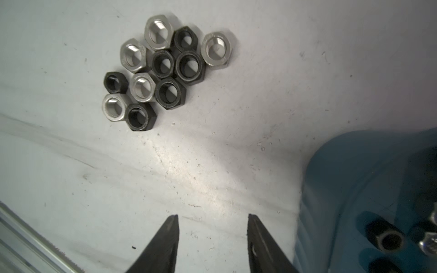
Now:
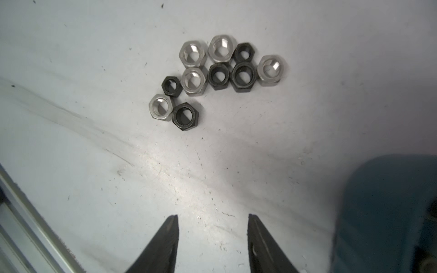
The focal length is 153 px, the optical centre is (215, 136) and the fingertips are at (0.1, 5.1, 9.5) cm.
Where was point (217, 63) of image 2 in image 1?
[159, 50]
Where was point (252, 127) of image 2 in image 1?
[207, 117]
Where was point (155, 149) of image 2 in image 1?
[113, 150]
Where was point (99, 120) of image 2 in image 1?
[53, 127]
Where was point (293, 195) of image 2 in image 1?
[256, 182]
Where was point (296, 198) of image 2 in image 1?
[259, 184]
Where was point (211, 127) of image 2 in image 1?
[165, 121]
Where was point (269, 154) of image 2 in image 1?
[228, 143]
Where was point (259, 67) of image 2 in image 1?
[202, 50]
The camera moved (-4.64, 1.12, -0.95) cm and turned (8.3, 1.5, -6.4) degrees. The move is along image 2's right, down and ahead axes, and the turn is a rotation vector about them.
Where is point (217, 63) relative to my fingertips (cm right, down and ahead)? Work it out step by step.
Same point in image 1: (159, 50)
Lens distortion: small
Corrected for the turn = (159, 50) rotated by (-8.3, -1.5, 6.4) degrees = (167, 71)
Disparity in x = 167 - 217 = -50 px
Pixels from centre = 167 - 215 = -48 px
Depth = (focal length × move right - pixels from centre × move ahead) / disparity = (153 × (-4.64) - (-48) × (-0.95)) / (-50) = (-709.92 - 45.6) / (-50) = -755.52 / (-50) = 15.1 cm
Right of the camera ≈ 0.2 cm
Down from the camera ≈ -6.7 cm
From the fingertips = (right, down, depth) - fingertips = (0.2, -6.7, 15.1) - (0.1, 5.1, 9.5) = (0.1, -11.8, 5.6) cm
Between the fingers? no
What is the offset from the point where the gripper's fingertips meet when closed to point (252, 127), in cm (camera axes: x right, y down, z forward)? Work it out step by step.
Same point in image 1: (207, 117)
Lens distortion: small
Corrected for the turn = (207, 117) rotated by (-8.3, -1.5, 6.4) degrees = (204, 138)
Disparity in x = 204 - 252 = -48 px
Pixels from centre = 204 - 215 = -11 px
Depth = (focal length × move right - pixels from centre × move ahead) / disparity = (153 × (-4.64) - (-11) × (-0.95)) / (-48) = (-709.92 - 10.45) / (-48) = -720.37 / (-48) = 15.0 cm
Right of the camera = (x - centre x) × depth / focal length = (252 - 215) × 15.0 / 153 = 3.6 cm
Down from the camera = (y - centre y) × depth / focal length = (127 - 136) × 15.0 / 153 = -0.9 cm
From the fingertips = (right, down, depth) - fingertips = (3.6, -0.9, 15.0) - (0.1, 5.1, 9.5) = (3.5, -6.0, 5.5) cm
Between the fingers? no
